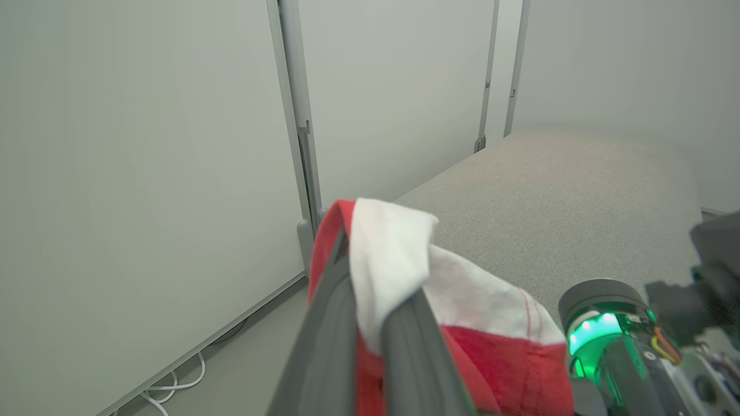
Q: Distance of the point at (251, 276) from the lens?
A: Around 75.3 cm
Q: Distance of the point at (82, 109) from the lens?
A: Around 42.6 cm
Q: Distance of the point at (594, 225) from the lens?
A: Around 50.4 cm
